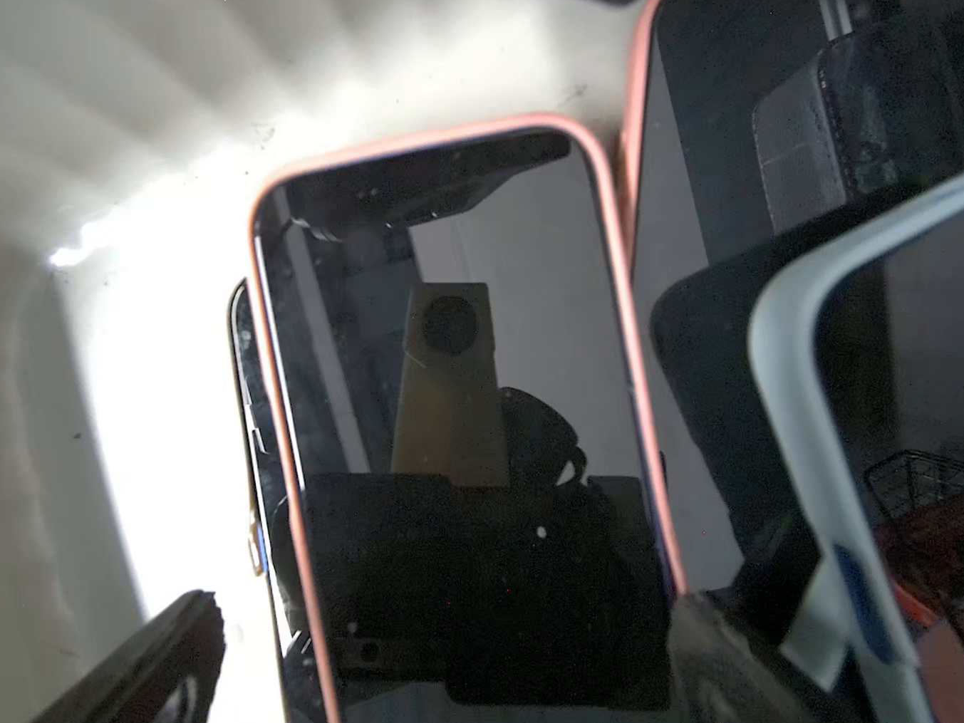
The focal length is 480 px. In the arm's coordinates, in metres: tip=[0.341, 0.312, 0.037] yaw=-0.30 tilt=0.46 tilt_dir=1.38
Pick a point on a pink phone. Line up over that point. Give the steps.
Pink phone: pixel (494, 433)
Spot straight below the gripper: (457, 594)
Offset right in the picture ≈ 0.008 m
Offset up in the picture ≈ 0.033 m
Picture right, in the arm's axes = (cos(yaw), sin(yaw)) = (cos(-0.30), sin(-0.30)) = (0.955, -0.296)
Picture up, in the arm's axes = (-sin(yaw), cos(yaw)) = (0.296, 0.955)
Move = offset right × picture right + offset up × picture up = 0.008 × (0.955, -0.296) + 0.033 × (0.296, 0.955) = (0.017, 0.029) m
Goal = tip + move = (0.341, 0.312) + (0.017, 0.029) = (0.358, 0.341) m
Length of the move = √(0.017² + 0.029²) = 0.034 m
Lined up already (within 0.02 m)? 0.034 ≥ 0.02, so no
